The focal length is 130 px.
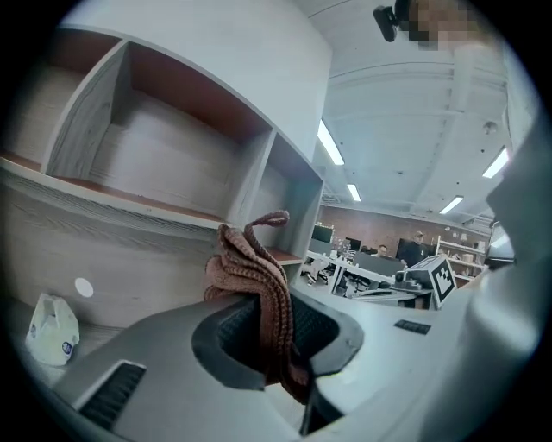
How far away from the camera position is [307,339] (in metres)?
0.068

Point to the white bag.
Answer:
[52, 327]

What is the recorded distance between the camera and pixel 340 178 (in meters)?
3.468

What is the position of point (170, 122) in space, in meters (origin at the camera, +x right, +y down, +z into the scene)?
(-0.227, -0.212, 0.193)

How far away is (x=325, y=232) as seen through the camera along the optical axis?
8.346 feet

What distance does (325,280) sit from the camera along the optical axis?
3028 mm

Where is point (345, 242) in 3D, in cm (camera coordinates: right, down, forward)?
(145.8, 45.5, 252.7)

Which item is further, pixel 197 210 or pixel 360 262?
pixel 360 262

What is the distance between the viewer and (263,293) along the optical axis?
0.088m

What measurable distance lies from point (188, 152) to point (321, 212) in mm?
5459

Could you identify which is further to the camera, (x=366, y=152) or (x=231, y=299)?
(x=366, y=152)

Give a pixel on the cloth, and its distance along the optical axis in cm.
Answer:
[250, 268], 8.9 cm

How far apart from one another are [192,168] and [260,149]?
16.2 cm

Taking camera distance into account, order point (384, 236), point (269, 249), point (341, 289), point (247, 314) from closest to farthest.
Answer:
1. point (247, 314)
2. point (269, 249)
3. point (341, 289)
4. point (384, 236)

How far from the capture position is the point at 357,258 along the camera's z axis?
2114 millimetres

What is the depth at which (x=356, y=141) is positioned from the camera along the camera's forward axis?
1.975 m

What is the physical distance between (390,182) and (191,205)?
4178 mm

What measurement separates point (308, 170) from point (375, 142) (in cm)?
256.5

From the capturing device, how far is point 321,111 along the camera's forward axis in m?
0.598
